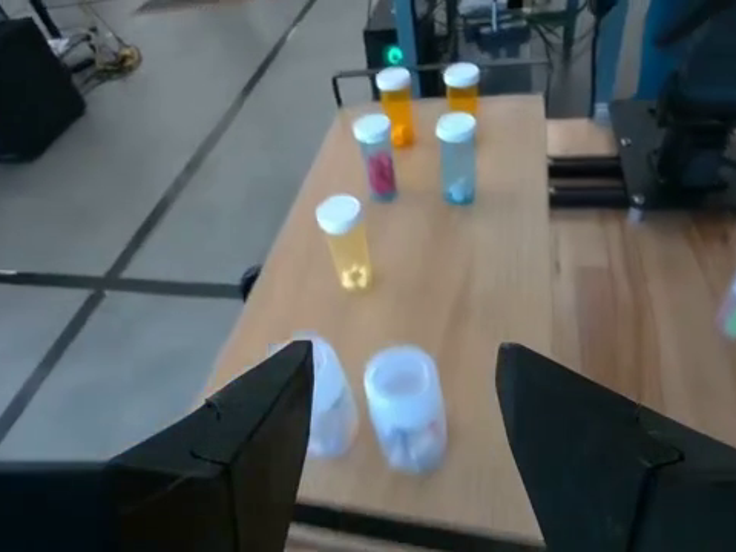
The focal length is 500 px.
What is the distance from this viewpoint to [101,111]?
2950 millimetres

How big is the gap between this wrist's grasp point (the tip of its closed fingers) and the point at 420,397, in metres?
0.10

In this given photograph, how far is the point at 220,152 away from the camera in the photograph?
93.81 inches

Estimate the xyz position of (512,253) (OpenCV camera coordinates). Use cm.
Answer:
(9.4, -1.4, 32.1)

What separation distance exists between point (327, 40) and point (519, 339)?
3180 mm

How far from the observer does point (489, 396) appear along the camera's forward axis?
0.26 metres

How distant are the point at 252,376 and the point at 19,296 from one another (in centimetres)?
227.7

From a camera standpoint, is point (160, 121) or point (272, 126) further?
point (160, 121)

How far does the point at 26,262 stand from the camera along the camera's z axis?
2.06m

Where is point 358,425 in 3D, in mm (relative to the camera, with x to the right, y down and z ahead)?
(-5, 76, 253)

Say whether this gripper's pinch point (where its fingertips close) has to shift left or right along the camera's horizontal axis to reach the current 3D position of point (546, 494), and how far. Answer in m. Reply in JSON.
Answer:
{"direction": "right", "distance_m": 0.020}

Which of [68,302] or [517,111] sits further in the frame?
[68,302]

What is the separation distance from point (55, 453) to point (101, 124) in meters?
2.05

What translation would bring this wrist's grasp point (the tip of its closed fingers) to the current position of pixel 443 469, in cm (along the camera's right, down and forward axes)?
(2.6, 7.2, 12.5)

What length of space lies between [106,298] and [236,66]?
1.84 m

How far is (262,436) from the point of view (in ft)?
0.22

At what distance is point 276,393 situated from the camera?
0.255ft

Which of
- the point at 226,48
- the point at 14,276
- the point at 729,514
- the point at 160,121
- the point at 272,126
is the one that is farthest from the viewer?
the point at 226,48

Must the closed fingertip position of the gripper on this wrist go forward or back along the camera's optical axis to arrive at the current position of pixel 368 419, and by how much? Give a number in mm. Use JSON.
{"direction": "forward", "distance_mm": 146}

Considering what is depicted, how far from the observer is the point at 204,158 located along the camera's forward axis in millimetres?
2373

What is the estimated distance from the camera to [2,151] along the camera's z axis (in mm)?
2611

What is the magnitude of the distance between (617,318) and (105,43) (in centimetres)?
398.9

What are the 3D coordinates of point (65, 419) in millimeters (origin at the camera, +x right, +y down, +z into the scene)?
(-921, 436, 1498)

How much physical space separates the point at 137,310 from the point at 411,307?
66.04 inches

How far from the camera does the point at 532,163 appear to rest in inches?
14.97

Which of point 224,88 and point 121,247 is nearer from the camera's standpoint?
point 121,247

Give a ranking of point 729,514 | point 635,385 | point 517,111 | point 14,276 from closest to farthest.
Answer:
point 729,514 → point 635,385 → point 517,111 → point 14,276
